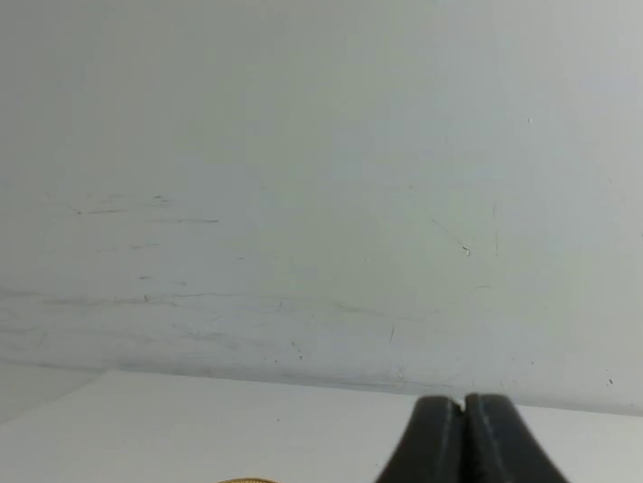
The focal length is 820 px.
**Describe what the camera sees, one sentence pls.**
A mostly bare white surface against a scuffed pale wall, with dark gripper fingers at the bottom right and the curved yellowish-brown edge of something just showing at the bottom.

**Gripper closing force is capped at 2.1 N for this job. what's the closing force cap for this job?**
The closing force is capped at 2.1 N.

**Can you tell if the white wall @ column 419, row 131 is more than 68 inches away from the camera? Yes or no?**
No

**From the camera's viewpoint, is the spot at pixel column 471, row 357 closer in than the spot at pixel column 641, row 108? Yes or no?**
No

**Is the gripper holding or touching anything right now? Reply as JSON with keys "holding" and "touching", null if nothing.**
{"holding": null, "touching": null}

